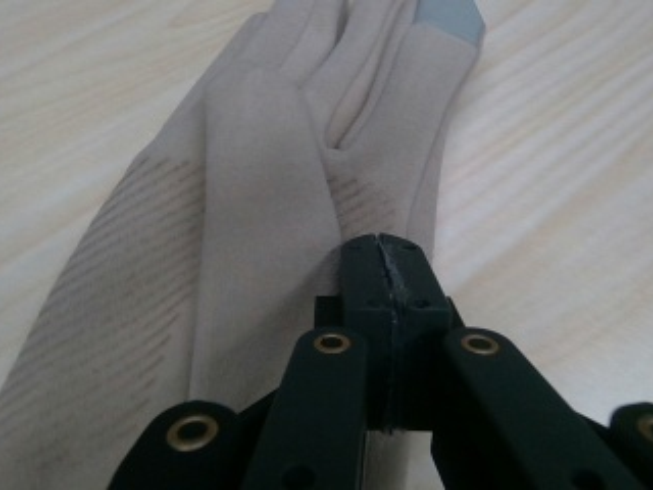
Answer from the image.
The distance between the lens and the surface at (600, 364) is 0.11m.
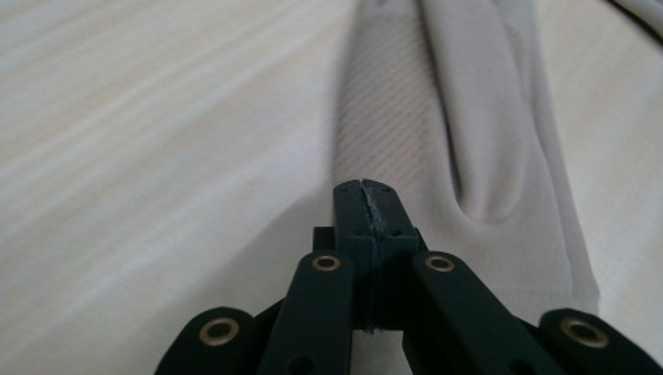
The distance between the lens and the surface at (25, 352) is 0.10m.
